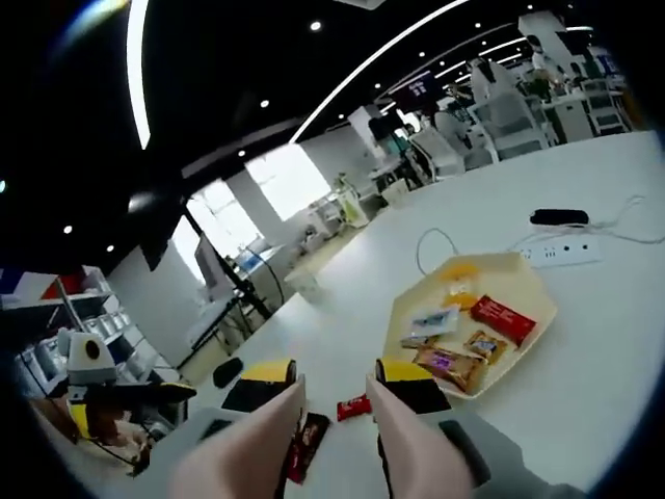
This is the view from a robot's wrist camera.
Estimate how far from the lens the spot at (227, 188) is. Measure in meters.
4.138

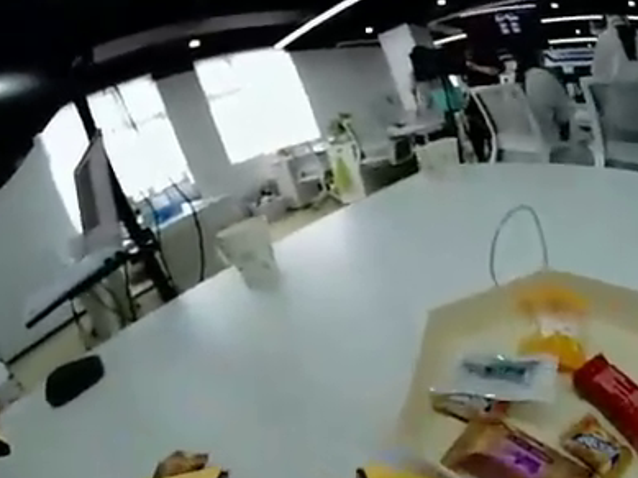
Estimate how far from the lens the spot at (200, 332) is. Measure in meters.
0.395

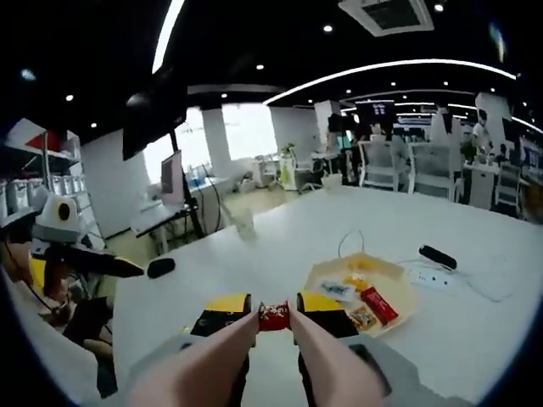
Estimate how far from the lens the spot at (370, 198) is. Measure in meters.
0.745

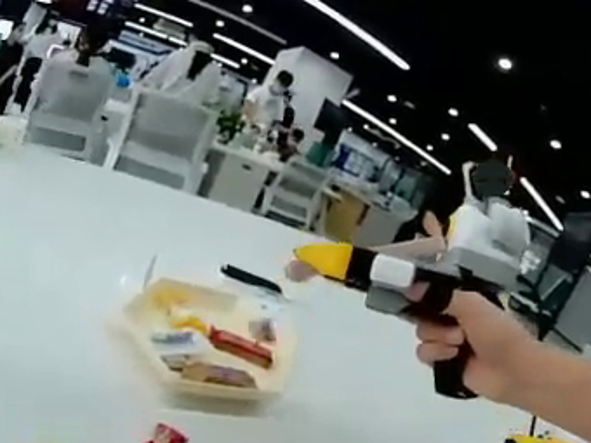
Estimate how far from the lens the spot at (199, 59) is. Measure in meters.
2.150

